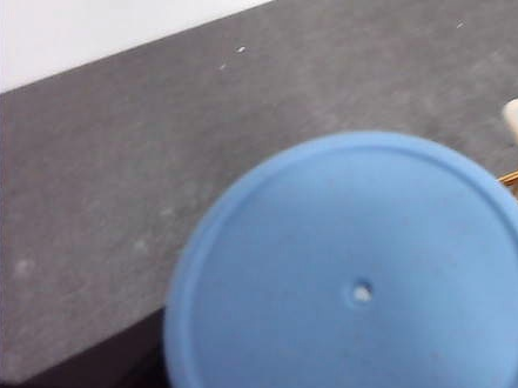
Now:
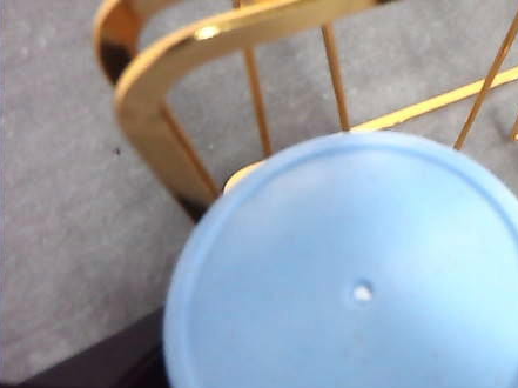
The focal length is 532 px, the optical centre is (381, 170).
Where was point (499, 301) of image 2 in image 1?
moved
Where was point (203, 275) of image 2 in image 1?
moved
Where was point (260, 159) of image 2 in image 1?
hidden
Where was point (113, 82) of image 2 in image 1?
moved
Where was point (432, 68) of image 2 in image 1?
hidden
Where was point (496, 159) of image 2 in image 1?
hidden
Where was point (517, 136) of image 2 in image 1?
out of view
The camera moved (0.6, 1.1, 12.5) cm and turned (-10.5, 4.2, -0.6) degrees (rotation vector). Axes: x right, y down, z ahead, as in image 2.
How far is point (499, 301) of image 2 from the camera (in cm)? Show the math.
Match in image 1: it moved, so can't triangulate
Estimated depth ≈ 7.8 cm
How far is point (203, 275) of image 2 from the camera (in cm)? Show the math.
Match in image 1: it moved, so can't triangulate
Estimated depth ≈ 7.9 cm
